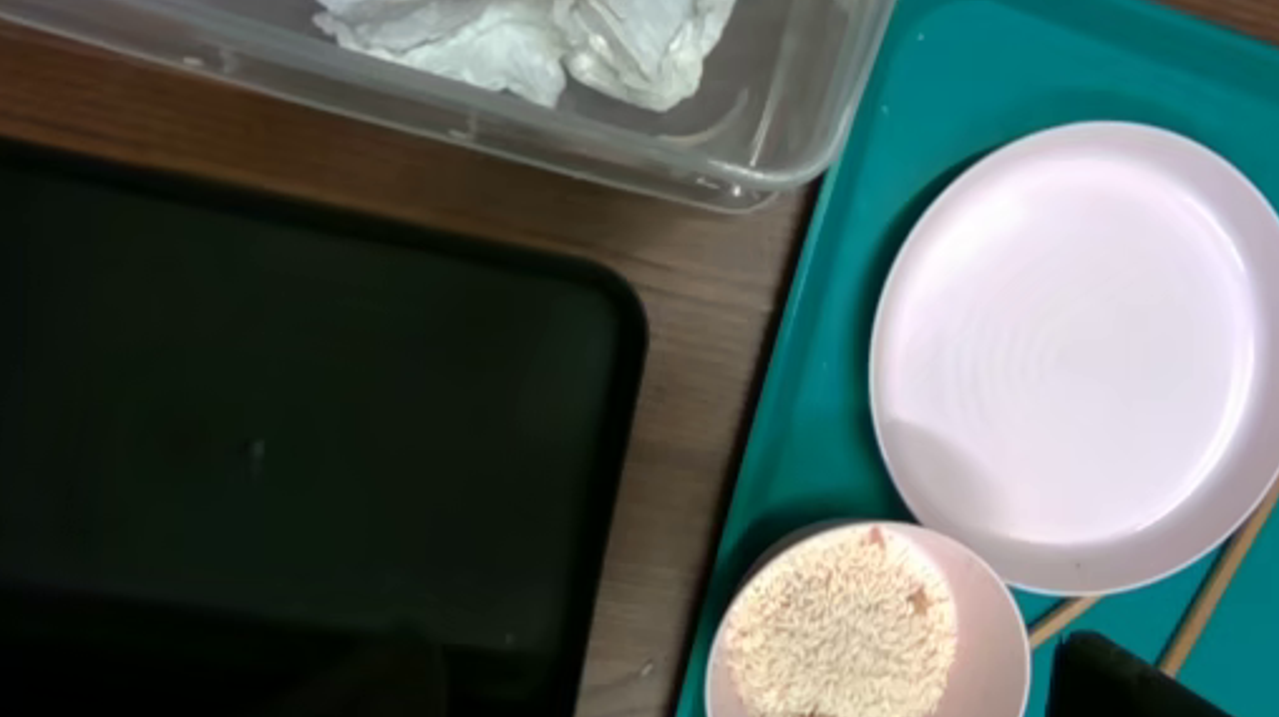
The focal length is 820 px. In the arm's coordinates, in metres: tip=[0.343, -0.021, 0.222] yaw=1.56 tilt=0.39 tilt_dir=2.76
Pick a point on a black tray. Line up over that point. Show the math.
Black tray: at (290, 398)
Going straight down, the gripper lands at: (661, 406)
Gap right in the picture ≈ -0.135 m
Gap up in the picture ≈ 0.005 m
Picture right, in the arm's axes = (cos(yaw), sin(yaw)) = (cos(1.56), sin(1.56)) = (0.011, 1.000)
Picture up, in the arm's axes = (-sin(yaw), cos(yaw)) = (-1.000, 0.011)
Move = gap right × picture right + gap up × picture up = -0.135 × (0.011, 1.000) + 0.005 × (-1.000, 0.011) = (-0.006, -0.135) m
Goal = tip + move = (0.343, -0.021) + (-0.006, -0.135) = (0.337, -0.156) m
Length of the move = √((-0.006)² + (-0.135)²) = 0.135 m
Lined up to begin with (within 0.02 m)? 0.135 ≥ 0.02, so no
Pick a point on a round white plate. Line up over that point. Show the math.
Round white plate: at (1091, 338)
Going straight down, the gripper lands at: (661, 406)
Gap right in the picture ≈ 0.175 m
Gap up in the picture ≈ 0.026 m
Picture right, in the arm's axes = (cos(yaw), sin(yaw)) = (cos(1.56), sin(1.56)) = (0.011, 1.000)
Picture up, in the arm's axes = (-sin(yaw), cos(yaw)) = (-1.000, 0.011)
Move = gap right × picture right + gap up × picture up = 0.175 × (0.011, 1.000) + 0.026 × (-1.000, 0.011) = (-0.024, 0.175) m
Goal = tip + move = (0.343, -0.021) + (-0.024, 0.175) = (0.319, 0.154) m
Length of the move = √((-0.024)² + 0.175²) = 0.177 m
Lined up to begin with (within 0.02 m)? 0.177 ≥ 0.02, so no
